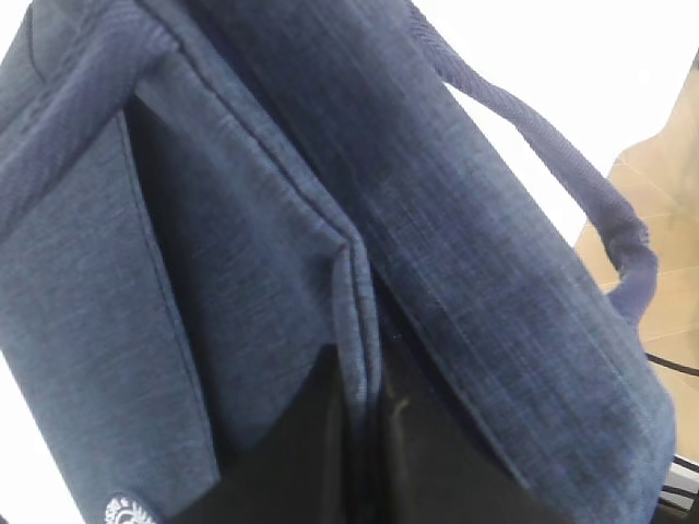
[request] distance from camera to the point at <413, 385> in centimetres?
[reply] 9.9 cm
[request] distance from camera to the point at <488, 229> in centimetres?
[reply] 10.9 cm
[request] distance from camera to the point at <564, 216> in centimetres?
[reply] 36.7 cm
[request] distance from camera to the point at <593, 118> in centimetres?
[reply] 39.1 cm
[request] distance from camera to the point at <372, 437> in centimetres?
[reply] 9.1 cm
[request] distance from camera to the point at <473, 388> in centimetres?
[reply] 11.1 cm
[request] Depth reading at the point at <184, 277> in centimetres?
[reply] 13.0 cm
